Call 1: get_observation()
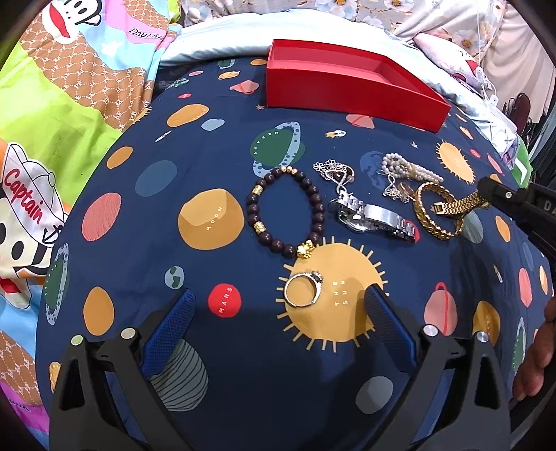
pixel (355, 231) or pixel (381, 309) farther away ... Pixel (355, 231).
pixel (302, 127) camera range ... 19.4 cm.
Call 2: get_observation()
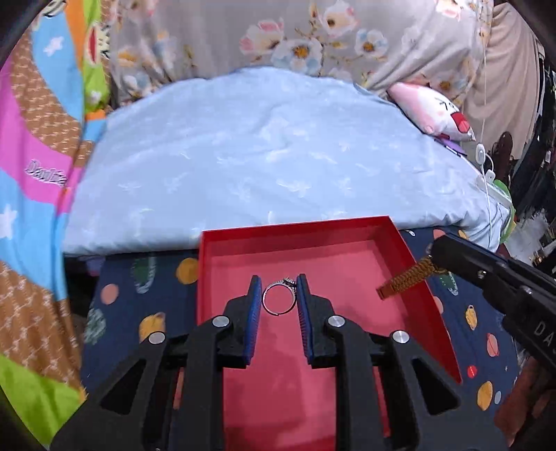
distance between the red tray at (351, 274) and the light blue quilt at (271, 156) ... 23.2 cm.
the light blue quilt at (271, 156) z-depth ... 35.6 cm.
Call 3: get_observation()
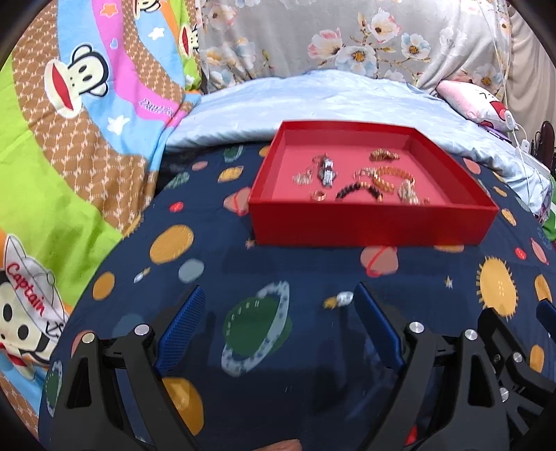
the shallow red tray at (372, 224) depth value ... 15.6 cm.
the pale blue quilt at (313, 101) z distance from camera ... 49.9 cm.
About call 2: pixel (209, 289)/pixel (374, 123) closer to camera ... Pixel (209, 289).
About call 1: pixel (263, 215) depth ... 14.2 cm.
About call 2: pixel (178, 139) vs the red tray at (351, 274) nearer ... The red tray at (351, 274).
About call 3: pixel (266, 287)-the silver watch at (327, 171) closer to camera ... Pixel (266, 287).
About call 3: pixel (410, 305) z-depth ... 12.9 cm.
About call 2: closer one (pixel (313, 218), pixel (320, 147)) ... Pixel (313, 218).
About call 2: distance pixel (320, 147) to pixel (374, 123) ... 33.4 cm.
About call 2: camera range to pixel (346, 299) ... 23.2 cm.
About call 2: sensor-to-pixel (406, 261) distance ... 22.9 cm.
